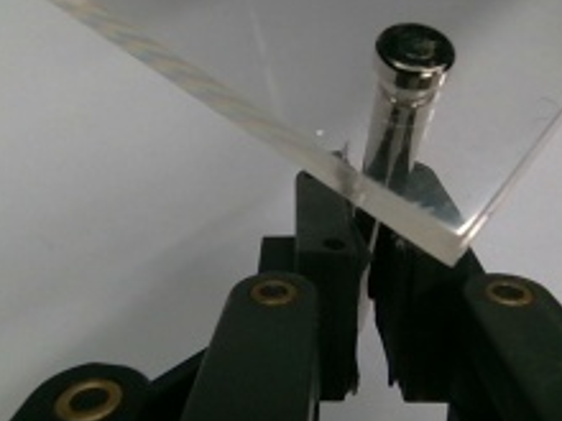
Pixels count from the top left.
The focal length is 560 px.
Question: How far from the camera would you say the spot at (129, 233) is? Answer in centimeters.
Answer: I'd estimate 13.1 centimeters.

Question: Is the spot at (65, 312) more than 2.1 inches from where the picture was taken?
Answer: yep

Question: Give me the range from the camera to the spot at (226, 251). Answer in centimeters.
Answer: Its depth is about 13.4 centimeters.

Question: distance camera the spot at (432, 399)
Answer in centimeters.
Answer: 8.1 centimeters.

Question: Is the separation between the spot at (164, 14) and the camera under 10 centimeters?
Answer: nope

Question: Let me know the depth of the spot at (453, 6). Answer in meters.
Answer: 0.192 meters.

